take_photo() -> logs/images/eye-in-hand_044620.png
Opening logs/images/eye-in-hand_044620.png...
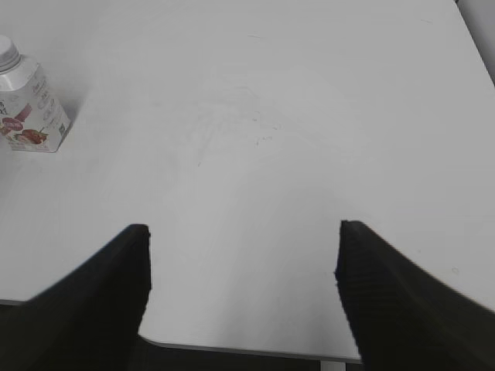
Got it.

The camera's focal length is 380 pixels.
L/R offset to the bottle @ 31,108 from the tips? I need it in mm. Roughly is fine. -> left by 215 mm
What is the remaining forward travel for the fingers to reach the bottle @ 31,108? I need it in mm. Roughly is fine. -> 292 mm
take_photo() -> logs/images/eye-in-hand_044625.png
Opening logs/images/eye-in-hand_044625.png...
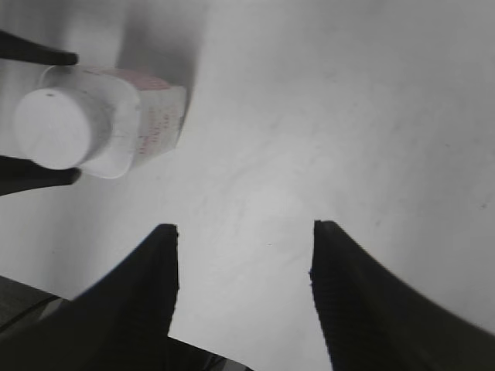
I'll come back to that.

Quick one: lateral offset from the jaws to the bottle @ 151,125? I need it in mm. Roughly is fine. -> left by 57 mm
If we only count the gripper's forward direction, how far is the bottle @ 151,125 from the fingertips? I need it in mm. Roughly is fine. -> 134 mm
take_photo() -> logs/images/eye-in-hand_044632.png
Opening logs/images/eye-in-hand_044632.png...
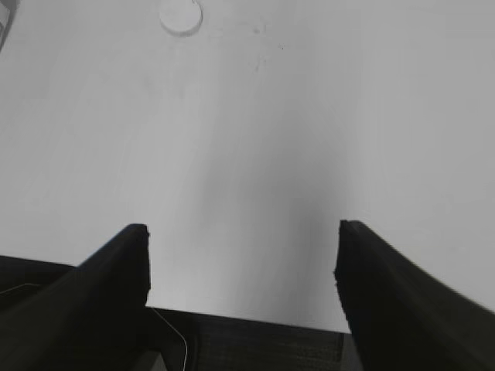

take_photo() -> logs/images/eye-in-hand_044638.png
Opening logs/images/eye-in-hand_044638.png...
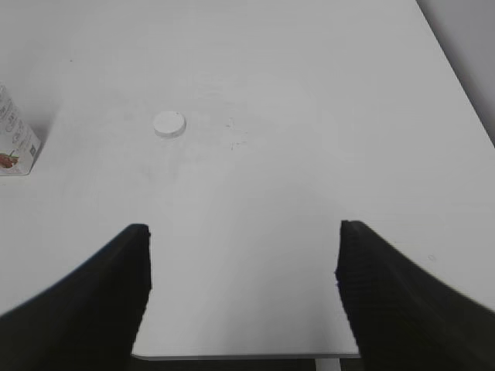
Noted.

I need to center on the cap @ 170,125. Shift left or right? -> left
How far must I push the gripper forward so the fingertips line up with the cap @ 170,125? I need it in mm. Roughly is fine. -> 359 mm
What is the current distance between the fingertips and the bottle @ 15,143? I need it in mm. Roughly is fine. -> 384 mm
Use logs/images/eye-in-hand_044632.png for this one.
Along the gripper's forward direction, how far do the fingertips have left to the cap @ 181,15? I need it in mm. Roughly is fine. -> 286 mm
